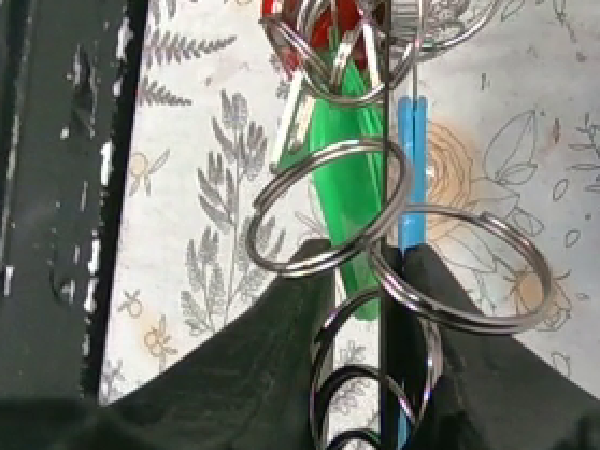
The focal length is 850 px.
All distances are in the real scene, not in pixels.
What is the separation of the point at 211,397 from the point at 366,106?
5.5 centimetres

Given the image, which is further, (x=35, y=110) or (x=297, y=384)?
(x=35, y=110)

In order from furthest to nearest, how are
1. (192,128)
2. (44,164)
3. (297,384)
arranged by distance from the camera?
(44,164) > (192,128) > (297,384)

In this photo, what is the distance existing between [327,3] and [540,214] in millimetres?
160

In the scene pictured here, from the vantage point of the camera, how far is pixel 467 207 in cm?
27.2

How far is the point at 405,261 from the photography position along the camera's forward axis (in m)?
0.131

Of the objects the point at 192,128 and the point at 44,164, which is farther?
the point at 44,164

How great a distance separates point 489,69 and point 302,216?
8.0cm

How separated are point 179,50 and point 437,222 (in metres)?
0.114

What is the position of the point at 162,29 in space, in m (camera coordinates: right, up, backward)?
(-0.050, 0.072, -0.311)

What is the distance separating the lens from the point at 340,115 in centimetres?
12.9

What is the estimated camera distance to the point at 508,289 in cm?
26.7

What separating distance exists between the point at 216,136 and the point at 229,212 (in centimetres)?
2.7

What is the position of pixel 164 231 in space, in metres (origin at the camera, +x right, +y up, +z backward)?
(-0.048, -0.002, -0.311)

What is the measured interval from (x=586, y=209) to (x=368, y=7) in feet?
0.524

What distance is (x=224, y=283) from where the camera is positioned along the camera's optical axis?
30.2 cm

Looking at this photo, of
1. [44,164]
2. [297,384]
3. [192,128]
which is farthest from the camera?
[44,164]

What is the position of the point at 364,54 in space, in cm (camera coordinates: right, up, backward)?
(1.0, 2.6, -12.6)

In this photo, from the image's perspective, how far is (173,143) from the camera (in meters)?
0.309

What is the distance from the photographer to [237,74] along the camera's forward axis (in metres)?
0.300

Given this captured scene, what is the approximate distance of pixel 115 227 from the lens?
1.043 ft

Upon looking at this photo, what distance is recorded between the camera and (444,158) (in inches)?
10.80
